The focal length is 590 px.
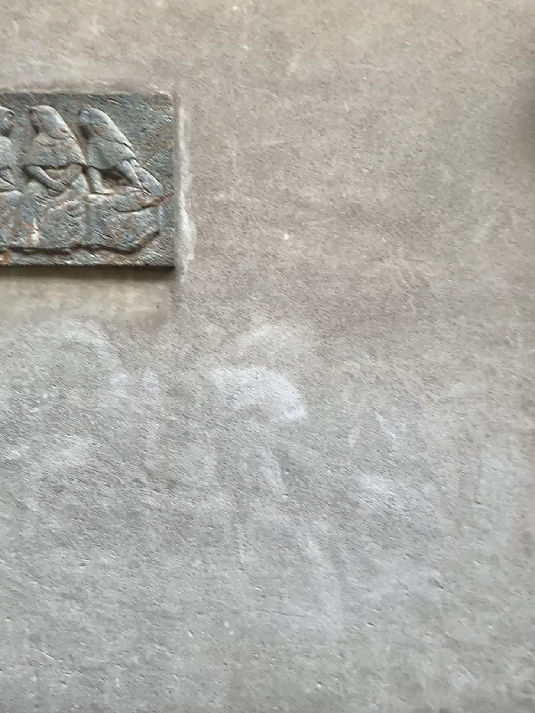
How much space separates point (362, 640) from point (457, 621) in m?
0.33

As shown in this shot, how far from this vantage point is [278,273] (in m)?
2.04

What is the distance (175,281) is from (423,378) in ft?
2.99

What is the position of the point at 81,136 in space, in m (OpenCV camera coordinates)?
(-0.62, -0.71, 1.99)

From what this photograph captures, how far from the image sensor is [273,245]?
6.70ft

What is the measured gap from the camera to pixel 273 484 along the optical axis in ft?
6.59

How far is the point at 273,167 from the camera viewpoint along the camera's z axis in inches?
80.9

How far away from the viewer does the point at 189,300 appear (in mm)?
2016

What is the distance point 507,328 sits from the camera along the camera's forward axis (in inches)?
80.0

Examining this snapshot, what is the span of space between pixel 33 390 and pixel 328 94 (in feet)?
4.71

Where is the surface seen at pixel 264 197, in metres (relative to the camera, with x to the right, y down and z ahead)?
(-0.01, -0.52, 2.05)

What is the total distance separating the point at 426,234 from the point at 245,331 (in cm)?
72

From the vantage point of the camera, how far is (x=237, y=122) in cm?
205

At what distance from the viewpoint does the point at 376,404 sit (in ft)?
6.66

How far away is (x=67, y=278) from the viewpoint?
1.99 meters

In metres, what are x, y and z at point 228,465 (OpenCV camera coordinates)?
(-0.13, 0.39, 2.01)

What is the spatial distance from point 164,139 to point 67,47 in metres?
0.46

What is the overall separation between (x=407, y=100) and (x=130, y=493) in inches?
65.3
